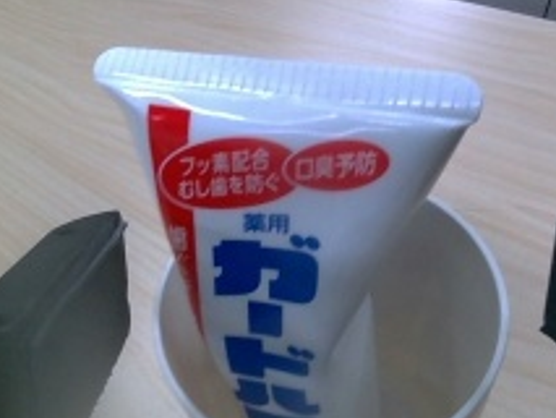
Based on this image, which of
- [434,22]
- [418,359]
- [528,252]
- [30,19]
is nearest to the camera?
[418,359]

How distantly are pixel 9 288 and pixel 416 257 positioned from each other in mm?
104

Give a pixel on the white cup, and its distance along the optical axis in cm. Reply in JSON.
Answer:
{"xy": [465, 327], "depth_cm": 14.1}

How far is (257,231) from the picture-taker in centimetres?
9.5

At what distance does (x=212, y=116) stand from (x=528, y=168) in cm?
23.5

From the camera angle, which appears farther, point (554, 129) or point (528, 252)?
point (554, 129)

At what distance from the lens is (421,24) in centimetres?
39.0

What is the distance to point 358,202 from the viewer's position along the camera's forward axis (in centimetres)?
9.1

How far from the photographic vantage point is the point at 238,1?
17.67 inches

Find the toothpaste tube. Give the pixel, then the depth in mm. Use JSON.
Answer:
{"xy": [288, 275], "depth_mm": 99}

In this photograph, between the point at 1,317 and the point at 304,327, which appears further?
the point at 304,327

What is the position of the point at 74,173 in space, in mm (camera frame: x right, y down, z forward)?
(-114, -20, 320)

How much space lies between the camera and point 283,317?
10.4 cm

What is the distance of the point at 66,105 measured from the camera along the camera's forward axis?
37.0 centimetres

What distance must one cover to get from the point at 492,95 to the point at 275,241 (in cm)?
27.0

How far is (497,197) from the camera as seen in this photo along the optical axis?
0.27 m

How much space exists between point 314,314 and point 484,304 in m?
0.05

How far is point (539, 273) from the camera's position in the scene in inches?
9.34

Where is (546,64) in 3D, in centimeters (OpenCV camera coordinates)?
(16.3, -8.8, 34.0)
